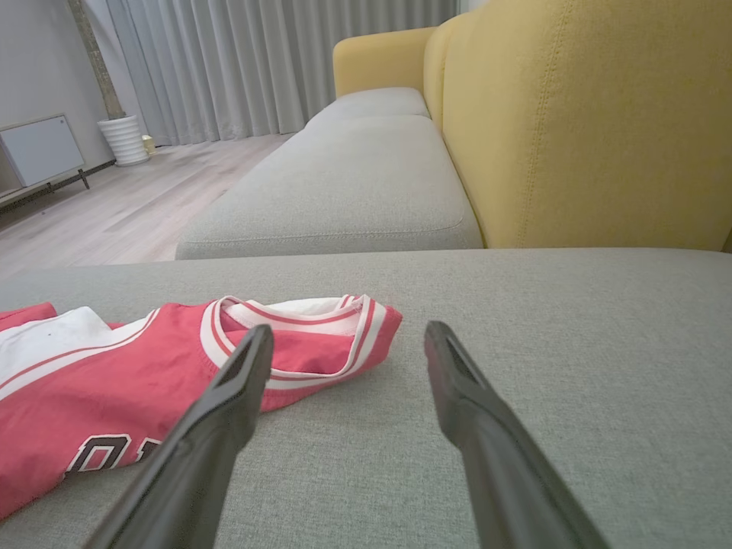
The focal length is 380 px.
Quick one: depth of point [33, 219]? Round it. 2.1 meters.
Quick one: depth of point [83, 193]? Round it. 2.5 meters.
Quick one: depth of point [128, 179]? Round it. 2.7 meters.
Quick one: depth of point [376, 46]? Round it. 2.6 meters.
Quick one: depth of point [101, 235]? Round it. 1.7 meters.
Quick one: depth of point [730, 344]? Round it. 0.3 meters.
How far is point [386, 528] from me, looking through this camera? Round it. 0.2 meters.
